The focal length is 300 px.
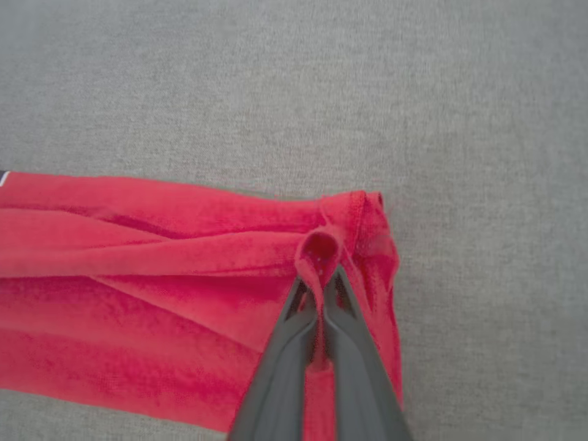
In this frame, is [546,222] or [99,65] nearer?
[546,222]

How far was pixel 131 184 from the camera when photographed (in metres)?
0.169

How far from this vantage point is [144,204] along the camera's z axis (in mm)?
162

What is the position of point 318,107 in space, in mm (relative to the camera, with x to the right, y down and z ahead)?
(14, -64, 172)

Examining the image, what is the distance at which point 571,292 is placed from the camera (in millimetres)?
125

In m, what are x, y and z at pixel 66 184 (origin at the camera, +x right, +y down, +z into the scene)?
(-0.129, -0.020, 0.177)

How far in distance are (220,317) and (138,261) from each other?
4.7 cm

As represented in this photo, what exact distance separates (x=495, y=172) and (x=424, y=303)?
0.247 ft

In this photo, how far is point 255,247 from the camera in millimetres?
139

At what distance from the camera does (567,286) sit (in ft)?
0.412

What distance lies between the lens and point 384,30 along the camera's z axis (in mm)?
183

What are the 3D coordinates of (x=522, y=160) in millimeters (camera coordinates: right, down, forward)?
(115, -30, 144)

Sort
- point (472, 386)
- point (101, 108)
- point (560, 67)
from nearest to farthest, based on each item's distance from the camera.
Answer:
point (472, 386), point (560, 67), point (101, 108)

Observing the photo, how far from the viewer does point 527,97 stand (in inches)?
6.08

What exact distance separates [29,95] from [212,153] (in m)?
0.160

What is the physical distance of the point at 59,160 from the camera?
0.194 meters

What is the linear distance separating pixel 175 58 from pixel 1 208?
13.7cm

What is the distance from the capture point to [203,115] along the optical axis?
0.184 m

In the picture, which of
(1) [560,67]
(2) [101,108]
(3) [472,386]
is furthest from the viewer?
(2) [101,108]

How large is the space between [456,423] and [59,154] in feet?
0.855

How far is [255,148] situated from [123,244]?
84 millimetres

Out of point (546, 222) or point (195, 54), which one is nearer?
point (546, 222)

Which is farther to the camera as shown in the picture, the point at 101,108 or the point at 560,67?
the point at 101,108
